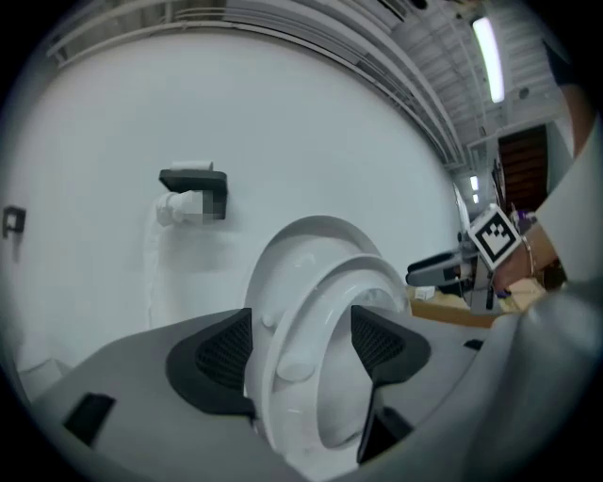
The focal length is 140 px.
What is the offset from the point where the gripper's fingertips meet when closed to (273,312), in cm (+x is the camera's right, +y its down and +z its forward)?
(-4.9, 5.2, 8.5)

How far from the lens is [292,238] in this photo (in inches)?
9.49

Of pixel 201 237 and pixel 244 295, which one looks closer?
pixel 244 295

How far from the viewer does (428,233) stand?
3.019 feet

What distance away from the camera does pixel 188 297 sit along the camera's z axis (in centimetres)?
30.5

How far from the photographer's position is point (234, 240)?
0.37 meters

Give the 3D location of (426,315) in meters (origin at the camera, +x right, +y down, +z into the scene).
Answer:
(0.544, 0.328, 0.457)

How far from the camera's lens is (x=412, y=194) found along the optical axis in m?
0.86

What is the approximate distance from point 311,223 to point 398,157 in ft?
3.55

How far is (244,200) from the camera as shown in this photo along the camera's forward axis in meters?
0.39

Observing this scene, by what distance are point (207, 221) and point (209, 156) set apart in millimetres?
206

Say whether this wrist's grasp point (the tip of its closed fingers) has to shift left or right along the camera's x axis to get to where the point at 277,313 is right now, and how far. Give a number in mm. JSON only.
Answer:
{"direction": "left", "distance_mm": 43}

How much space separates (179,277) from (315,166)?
575mm

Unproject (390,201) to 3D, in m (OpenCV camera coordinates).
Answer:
(0.496, -0.217, 0.702)

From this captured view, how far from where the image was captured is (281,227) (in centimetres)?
20.8

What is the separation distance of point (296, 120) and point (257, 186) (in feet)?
1.23

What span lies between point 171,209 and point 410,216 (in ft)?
3.74

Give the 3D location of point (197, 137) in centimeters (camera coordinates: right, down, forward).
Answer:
(-33.1, -32.9, 33.4)

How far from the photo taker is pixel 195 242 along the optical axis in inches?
12.89

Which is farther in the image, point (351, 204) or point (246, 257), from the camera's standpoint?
point (351, 204)

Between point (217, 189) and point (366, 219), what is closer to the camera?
point (217, 189)

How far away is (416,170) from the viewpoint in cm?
98.7

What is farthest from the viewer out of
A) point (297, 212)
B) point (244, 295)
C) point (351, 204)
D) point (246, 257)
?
point (351, 204)

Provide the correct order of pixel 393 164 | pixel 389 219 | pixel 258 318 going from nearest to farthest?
pixel 258 318, pixel 389 219, pixel 393 164

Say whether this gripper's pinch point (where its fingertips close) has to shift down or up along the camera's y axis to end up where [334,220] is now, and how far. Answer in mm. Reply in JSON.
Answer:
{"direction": "up", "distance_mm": 93}

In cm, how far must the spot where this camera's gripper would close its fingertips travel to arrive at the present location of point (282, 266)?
11.9

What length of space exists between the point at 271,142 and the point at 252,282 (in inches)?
19.23
